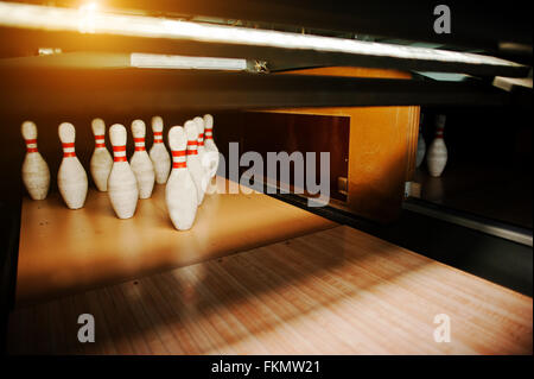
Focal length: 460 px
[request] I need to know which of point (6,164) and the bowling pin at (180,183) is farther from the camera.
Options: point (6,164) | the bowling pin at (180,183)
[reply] point (6,164)
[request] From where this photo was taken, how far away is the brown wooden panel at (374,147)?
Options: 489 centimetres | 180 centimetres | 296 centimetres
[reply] 180 centimetres
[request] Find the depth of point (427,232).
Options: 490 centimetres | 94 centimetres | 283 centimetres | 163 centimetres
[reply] 163 centimetres
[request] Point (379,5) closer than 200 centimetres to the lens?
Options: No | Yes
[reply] Yes
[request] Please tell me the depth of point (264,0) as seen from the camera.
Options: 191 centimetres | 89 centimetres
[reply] 89 centimetres
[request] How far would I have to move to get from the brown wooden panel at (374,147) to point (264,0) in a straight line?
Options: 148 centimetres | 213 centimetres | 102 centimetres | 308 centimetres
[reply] 102 centimetres
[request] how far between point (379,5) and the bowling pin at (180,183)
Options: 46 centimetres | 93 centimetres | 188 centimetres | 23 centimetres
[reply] 93 centimetres
